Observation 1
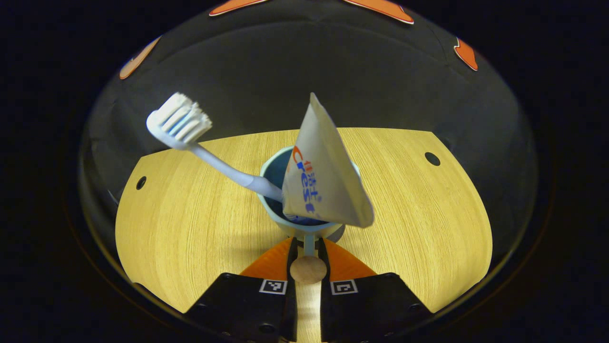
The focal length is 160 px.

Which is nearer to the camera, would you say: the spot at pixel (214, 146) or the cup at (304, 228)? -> the cup at (304, 228)
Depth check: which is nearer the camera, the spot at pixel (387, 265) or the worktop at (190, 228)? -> the spot at pixel (387, 265)
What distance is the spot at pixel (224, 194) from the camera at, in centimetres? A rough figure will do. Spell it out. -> twenty-eight centimetres
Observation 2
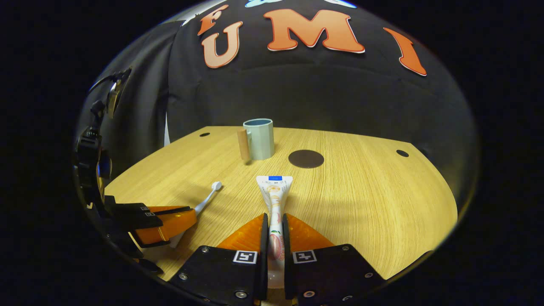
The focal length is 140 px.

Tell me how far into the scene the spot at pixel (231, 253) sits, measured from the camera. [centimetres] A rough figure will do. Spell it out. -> six centimetres
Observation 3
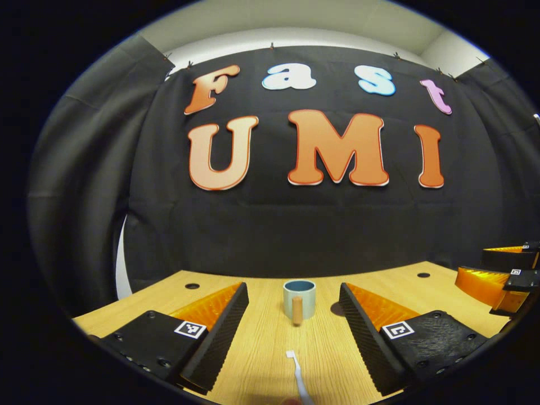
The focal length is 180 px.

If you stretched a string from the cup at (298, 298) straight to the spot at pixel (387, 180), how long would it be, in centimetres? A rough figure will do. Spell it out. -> fifty-five centimetres
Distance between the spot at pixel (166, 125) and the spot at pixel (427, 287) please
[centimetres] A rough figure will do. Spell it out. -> one hundred thirty-three centimetres
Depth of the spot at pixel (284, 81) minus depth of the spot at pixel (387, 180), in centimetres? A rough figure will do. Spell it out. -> nine centimetres
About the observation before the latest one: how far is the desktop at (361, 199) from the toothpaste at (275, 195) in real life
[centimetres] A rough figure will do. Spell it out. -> sixteen centimetres
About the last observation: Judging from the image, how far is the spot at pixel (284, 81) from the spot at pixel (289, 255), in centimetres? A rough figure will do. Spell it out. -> eighty-five centimetres
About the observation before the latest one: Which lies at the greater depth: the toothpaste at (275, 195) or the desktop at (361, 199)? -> the desktop
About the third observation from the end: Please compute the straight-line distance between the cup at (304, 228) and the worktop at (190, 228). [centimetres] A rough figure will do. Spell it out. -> twenty-eight centimetres
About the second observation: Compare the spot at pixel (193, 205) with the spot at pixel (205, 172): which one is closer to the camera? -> the spot at pixel (193, 205)
